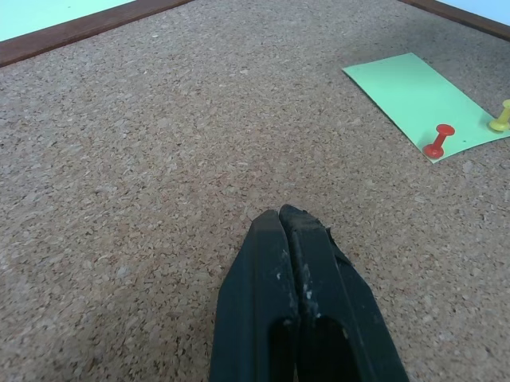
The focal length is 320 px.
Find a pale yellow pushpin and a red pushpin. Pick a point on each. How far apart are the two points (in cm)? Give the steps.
Pale yellow pushpin: pixel (502, 117), depth: about 14.1 cm
Red pushpin: pixel (437, 141), depth: about 12.8 cm
Gap in the image plane: about 4.0 cm
Depth gap = 14.1 - 12.8 = 1.3 cm
Distance = sqrt(gap in the image plane^2 + depth gap^2) = sqrt(4.0^2 + 1.3^2) = 4.2 cm
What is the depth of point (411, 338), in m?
0.09
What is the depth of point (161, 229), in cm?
10.2
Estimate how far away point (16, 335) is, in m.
0.08
